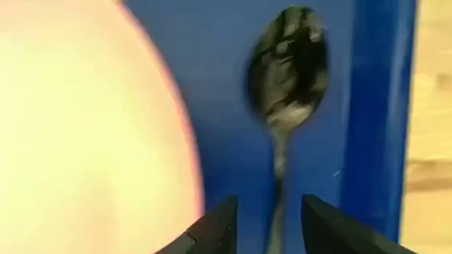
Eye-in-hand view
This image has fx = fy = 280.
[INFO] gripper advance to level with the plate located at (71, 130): 1.0 in
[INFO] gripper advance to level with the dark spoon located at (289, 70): 1.2 in
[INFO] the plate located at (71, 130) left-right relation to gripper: Left
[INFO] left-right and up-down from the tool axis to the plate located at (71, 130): Left: 3.5 in, up: 0.9 in
